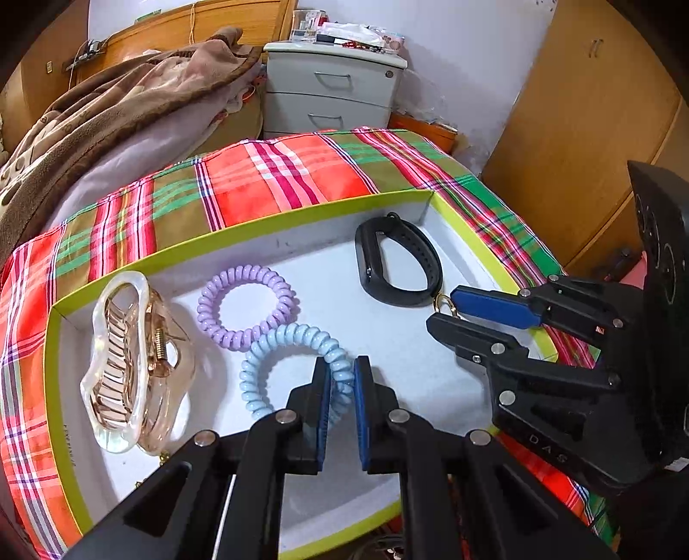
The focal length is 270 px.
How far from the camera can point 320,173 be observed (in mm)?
213

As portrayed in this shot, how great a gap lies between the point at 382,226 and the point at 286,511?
176 mm

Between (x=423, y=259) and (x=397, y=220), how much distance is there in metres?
0.032

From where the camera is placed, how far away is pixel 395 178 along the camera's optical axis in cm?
23.6

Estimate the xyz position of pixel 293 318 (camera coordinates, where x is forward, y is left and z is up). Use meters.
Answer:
(0.142, 0.026, -0.012)

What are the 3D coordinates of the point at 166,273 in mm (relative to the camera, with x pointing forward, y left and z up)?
(125, 97, 13)

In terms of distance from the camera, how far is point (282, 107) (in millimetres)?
641

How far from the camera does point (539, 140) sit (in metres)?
0.676

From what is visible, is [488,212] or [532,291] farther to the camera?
[488,212]

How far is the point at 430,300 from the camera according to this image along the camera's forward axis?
0.164m

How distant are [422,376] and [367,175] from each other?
181 millimetres

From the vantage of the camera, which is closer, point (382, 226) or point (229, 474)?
point (229, 474)

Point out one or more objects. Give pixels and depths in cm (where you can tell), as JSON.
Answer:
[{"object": "grey two-drawer nightstand", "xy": [332, 93], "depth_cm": 60.3}, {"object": "lilac coil hair tie", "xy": [248, 308]}, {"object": "pale blue coil hair tie", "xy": [278, 341]}]

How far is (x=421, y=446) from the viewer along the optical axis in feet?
0.202

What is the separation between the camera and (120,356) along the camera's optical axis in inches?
4.02

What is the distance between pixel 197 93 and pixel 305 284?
51.9 centimetres

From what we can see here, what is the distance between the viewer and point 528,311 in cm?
11.9

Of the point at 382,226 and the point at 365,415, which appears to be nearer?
the point at 365,415
